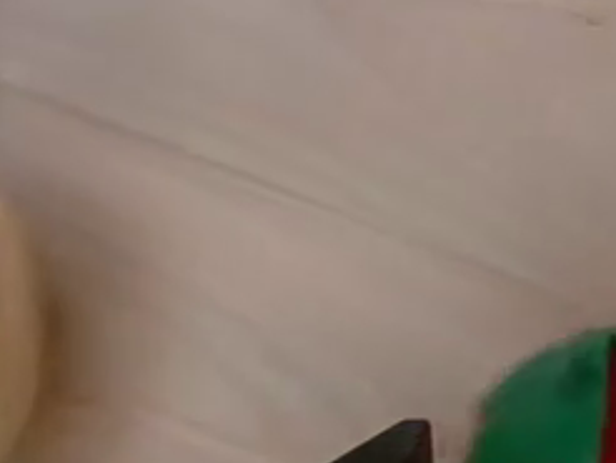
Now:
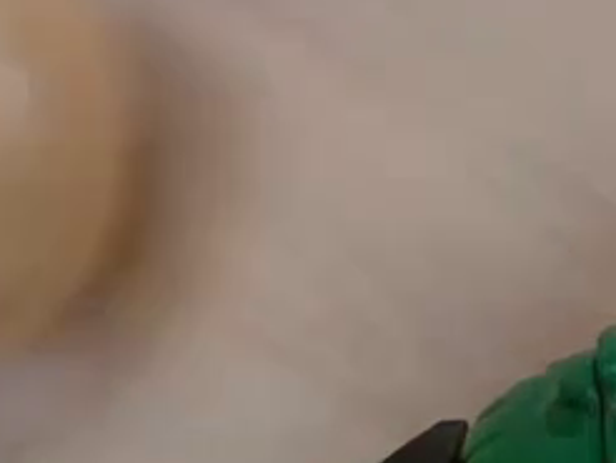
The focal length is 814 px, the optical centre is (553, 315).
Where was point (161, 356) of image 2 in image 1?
out of view
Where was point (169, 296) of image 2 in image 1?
[100, 436]
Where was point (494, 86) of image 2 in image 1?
[375, 181]
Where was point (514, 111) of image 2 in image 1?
[398, 201]
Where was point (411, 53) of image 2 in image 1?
[293, 164]
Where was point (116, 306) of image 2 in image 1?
[51, 454]
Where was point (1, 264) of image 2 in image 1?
out of view
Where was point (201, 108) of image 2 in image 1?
[103, 251]
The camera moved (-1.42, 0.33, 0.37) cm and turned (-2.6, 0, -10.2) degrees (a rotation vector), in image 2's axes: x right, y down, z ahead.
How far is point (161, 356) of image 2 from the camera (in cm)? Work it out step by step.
In image 1: out of view, so can't triangulate
Depth ≈ 12.3 cm
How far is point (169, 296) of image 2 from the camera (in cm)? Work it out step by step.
In image 1: (100, 436)
Lens distortion: small
Corrected for the turn = (100, 436) rotated by (2.6, 0, 10.2) degrees = (91, 317)
Disparity in x = 91 − 169 = -78 px
Pixels from centre = 91 − 553 = -462 px
Depth = (focal length × move right − pixels from centre × move ahead) ÷ disparity = (814 × (-1.42) − (-462) × 0.37) ÷ (-78) = (-1155.88 − (-170.94)) ÷ (-78) = -984.94 ÷ (-78) = 12.6 cm
